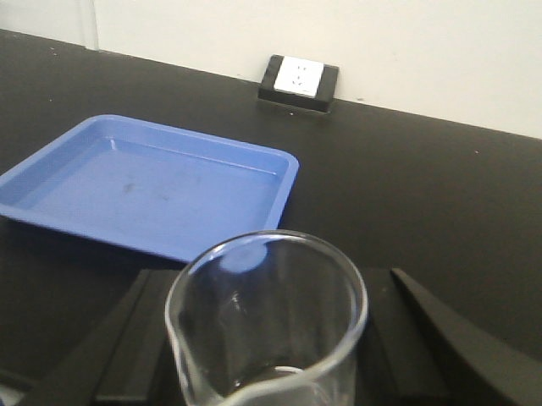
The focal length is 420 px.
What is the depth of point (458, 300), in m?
0.454
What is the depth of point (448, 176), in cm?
67.8
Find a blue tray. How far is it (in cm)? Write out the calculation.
Position in the image: (140, 185)
Edge pixels: (24, 160), (279, 216)
Size in pixels = sqrt((279 - 24)^2 + (216 - 160)^2) = 261 px
Physical size: about 32.4 cm
Distance = focal length * physical size / size in pixels = 420 * 32.4 / 261 = 52.1 cm
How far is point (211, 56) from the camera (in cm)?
93.8
